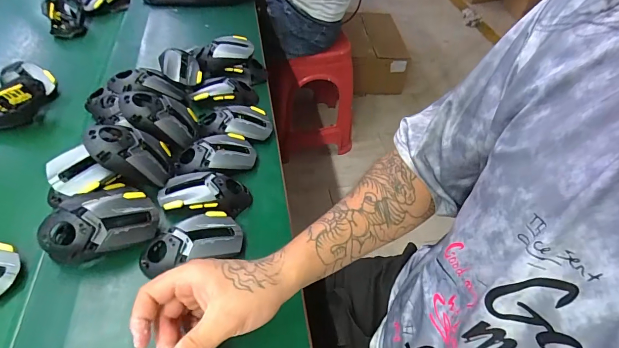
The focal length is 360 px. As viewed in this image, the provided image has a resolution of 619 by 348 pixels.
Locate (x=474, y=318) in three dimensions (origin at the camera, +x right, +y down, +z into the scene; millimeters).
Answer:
(125, 110, 271)

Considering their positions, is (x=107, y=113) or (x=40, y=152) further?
(x=40, y=152)

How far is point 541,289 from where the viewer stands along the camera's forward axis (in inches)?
9.29

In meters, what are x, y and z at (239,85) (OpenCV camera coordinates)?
(-0.123, -0.156, 0.629)

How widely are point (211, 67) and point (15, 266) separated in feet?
1.372

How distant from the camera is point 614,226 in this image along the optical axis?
0.658 ft

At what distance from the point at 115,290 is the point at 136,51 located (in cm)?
49.6

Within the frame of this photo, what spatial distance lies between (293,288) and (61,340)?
0.796ft

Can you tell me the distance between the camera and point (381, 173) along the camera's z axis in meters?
0.416

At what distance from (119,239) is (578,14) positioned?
46.2 cm

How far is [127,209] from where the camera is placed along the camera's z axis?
0.416 metres

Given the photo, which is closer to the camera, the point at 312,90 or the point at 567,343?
the point at 567,343

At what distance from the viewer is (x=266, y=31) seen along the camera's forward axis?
43.49 inches

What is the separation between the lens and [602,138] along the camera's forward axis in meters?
0.209

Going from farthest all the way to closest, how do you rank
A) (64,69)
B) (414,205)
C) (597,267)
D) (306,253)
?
(64,69) > (414,205) > (306,253) > (597,267)

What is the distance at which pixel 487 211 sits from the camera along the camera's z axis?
0.278 m

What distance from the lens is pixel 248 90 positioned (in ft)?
2.103

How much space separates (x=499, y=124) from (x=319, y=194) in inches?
43.95

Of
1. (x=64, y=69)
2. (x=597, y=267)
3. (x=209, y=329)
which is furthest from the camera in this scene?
(x=64, y=69)

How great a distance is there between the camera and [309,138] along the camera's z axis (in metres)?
1.596

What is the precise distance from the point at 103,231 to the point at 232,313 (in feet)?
0.658

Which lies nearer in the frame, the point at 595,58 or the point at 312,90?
the point at 595,58

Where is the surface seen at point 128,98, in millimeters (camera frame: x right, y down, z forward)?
(-250, -105, 492)
